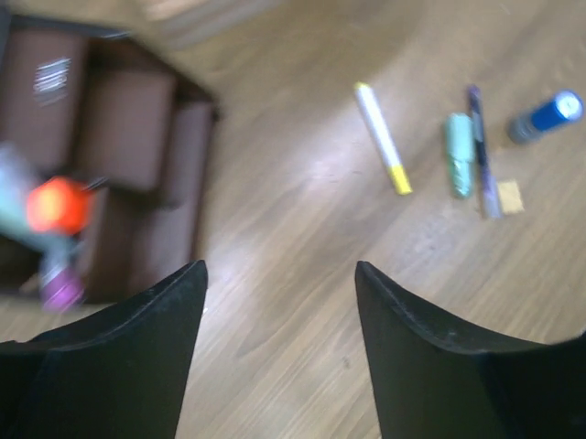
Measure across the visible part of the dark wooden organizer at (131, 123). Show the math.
Real size: about 18.6 cm
Edge pixels: (107, 28), (107, 301)
Size in the image = 301 - 28 = 273 px
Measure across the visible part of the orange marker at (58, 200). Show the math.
Real size: about 3.2 cm
Edge pixels: (56, 230), (61, 177)
Size in the image = sqrt((61 - 56)^2 + (230 - 177)^2) = 53 px
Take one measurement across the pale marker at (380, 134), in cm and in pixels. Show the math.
Real size: about 12.6 cm
Edge pixels: (360, 83), (404, 194)
Size in the image = sqrt((404 - 360)^2 + (194 - 83)^2) = 119 px
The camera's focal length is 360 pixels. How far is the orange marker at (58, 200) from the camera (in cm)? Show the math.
Depth = focal length * real size / size in the image = 360 * 3.2 / 53 = 21.7 cm
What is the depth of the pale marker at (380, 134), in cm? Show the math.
Depth = focal length * real size / size in the image = 360 * 12.6 / 119 = 38.1 cm
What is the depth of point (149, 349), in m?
0.092
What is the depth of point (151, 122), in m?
0.277
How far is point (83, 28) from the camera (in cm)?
23.3
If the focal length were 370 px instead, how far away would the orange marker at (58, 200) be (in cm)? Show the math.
Depth = focal length * real size / size in the image = 370 * 3.2 / 53 = 22.3 cm
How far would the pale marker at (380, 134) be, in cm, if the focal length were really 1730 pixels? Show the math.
Depth = focal length * real size / size in the image = 1730 * 12.6 / 119 = 183.2 cm
